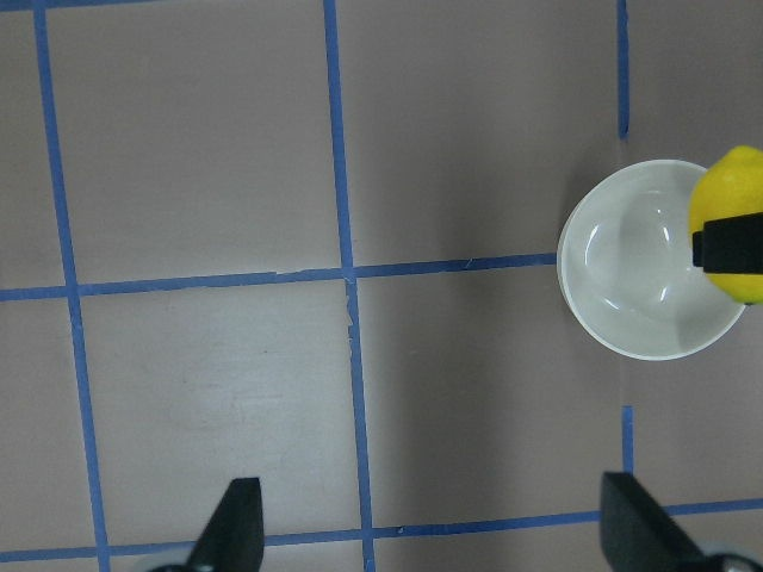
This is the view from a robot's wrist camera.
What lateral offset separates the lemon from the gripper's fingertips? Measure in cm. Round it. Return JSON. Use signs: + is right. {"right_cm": 18}
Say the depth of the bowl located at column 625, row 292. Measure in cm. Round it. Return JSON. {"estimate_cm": 48}
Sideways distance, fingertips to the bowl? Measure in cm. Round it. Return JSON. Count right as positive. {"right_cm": 20}
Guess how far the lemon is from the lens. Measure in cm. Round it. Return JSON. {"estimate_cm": 31}
